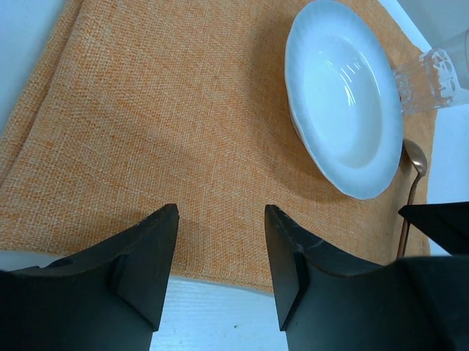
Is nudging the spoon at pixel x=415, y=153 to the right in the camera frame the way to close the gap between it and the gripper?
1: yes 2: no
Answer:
2
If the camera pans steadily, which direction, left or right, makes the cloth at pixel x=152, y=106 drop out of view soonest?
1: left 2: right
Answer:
2
